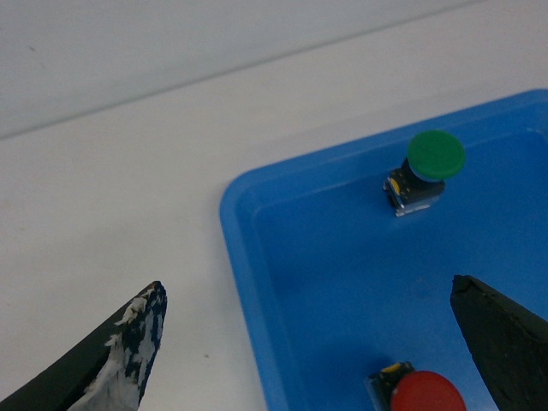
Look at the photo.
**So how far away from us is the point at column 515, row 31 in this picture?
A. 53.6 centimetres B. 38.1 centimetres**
B

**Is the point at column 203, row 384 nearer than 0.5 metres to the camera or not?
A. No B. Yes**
B

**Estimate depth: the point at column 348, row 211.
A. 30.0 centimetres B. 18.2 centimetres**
A

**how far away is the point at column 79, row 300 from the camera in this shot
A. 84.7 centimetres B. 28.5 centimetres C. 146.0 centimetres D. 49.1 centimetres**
B

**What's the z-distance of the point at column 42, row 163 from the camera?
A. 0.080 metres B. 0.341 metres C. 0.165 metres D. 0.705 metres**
B

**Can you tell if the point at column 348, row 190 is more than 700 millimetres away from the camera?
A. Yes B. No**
B

